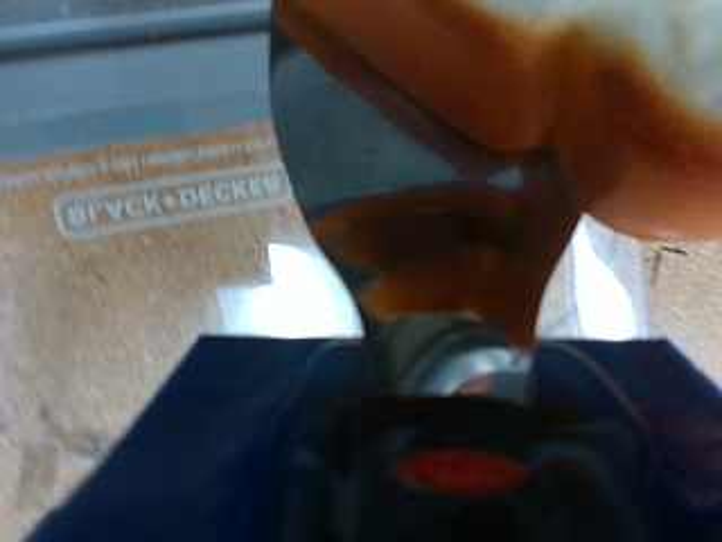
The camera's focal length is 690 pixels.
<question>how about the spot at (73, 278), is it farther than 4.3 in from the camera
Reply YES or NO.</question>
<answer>YES.</answer>
